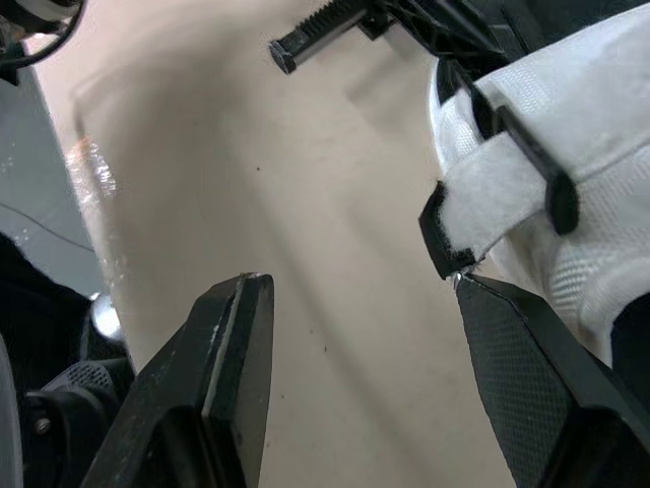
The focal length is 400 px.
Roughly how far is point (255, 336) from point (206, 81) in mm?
217

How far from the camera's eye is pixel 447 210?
9.4 centimetres

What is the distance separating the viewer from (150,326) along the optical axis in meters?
0.188

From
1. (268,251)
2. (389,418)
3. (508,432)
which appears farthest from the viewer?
(268,251)

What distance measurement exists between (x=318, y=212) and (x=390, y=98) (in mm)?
68

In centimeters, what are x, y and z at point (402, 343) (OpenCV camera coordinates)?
(2.8, 3.4, 14.3)

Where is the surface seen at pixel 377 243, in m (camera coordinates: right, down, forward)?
(0.021, -0.001, 0.163)

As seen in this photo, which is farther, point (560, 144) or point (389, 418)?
point (389, 418)

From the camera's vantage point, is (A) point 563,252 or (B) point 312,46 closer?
(A) point 563,252

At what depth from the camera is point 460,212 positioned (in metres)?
0.091

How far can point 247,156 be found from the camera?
20.9cm

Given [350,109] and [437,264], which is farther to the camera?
[350,109]

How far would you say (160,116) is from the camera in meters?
0.247

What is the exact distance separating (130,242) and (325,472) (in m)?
0.153

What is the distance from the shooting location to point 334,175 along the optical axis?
7.29 inches

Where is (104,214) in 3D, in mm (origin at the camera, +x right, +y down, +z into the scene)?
(-128, -19, 229)

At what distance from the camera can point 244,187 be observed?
20.1 centimetres

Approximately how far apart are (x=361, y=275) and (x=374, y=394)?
0.045 m

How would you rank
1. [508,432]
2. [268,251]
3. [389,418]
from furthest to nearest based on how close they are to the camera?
[268,251] > [389,418] > [508,432]

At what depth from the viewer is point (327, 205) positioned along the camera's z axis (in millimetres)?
179

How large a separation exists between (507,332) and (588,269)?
0.078 ft

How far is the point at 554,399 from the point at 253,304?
0.053 metres

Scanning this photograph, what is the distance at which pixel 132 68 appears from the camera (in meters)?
0.275
